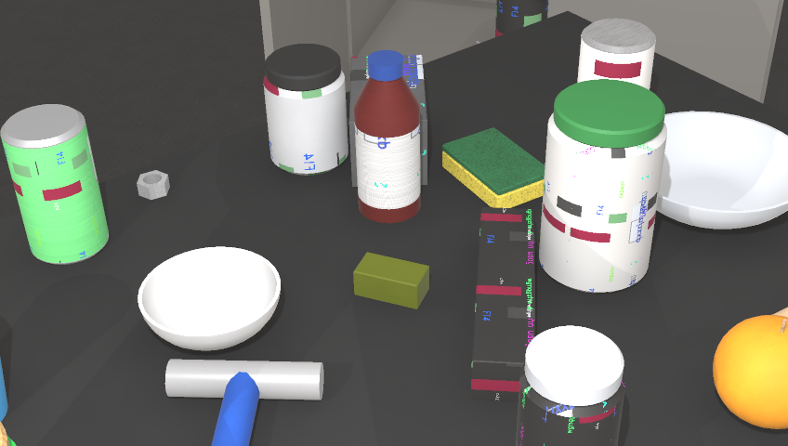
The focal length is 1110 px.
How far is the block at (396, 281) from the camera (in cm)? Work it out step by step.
Actual size: about 6.1 cm
Edge pixels: (353, 272), (428, 288)
Size in the image = sqrt((428 - 353)^2 + (288 - 272)^2) = 77 px
Distance = focal length * actual size / size in the image = 1110 * 6.1 / 77 = 87.9 cm
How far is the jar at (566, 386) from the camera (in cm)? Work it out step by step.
Actual size: about 6.3 cm
Edge pixels: (519, 386), (624, 386)
Size in the image = 624 - 519 = 105 px
Distance = focal length * actual size / size in the image = 1110 * 6.3 / 105 = 66.6 cm
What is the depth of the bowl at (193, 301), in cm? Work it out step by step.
Actual size: about 10.7 cm
Edge pixels: (140, 310), (279, 287)
Size in the image = sqrt((279 - 140)^2 + (310 - 287)^2) = 141 px
Distance = focal length * actual size / size in the image = 1110 * 10.7 / 141 = 84.2 cm
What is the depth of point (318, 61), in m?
1.001
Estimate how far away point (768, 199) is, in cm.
97.9
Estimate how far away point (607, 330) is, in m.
0.855
